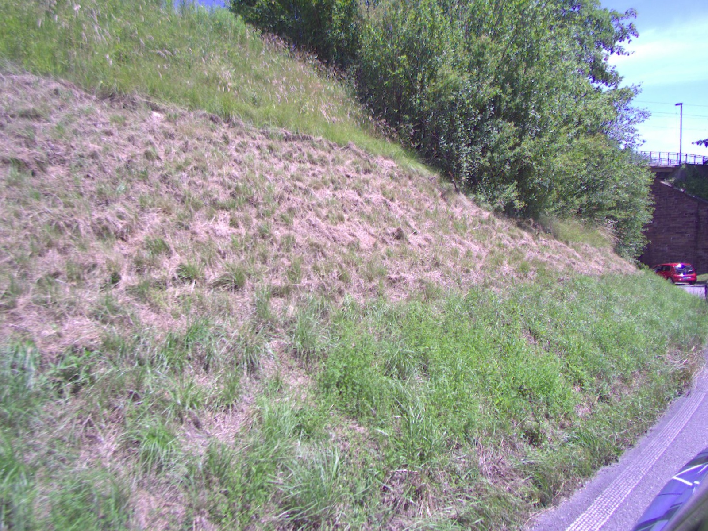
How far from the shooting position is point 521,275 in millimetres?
6350

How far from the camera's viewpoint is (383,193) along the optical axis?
22.7ft

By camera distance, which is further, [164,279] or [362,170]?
[362,170]

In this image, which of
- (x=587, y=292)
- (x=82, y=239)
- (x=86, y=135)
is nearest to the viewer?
(x=82, y=239)

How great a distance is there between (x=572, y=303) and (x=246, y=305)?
15.7 ft

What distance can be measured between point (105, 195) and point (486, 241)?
5414mm

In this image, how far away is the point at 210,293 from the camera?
3283 millimetres

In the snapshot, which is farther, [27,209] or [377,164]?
[377,164]

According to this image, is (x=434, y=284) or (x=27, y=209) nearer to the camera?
(x=27, y=209)

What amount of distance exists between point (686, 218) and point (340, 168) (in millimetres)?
39883

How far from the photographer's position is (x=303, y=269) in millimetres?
4090

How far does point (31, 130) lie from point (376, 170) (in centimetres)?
502

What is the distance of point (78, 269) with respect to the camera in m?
2.88

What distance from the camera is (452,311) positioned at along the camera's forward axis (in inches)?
177

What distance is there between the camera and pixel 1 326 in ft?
7.56

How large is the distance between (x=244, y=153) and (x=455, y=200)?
4353 millimetres

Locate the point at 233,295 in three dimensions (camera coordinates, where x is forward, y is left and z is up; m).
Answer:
(3.43, 0.95, -0.23)

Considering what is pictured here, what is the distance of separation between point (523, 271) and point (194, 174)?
15.9ft

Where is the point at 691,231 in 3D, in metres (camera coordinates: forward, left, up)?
(36.18, -26.77, 2.63)

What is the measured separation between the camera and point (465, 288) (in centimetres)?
517

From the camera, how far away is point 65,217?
10.7ft

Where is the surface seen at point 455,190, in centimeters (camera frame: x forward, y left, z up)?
(864, -196, 142)

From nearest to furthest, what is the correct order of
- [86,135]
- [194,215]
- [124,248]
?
[124,248]
[194,215]
[86,135]
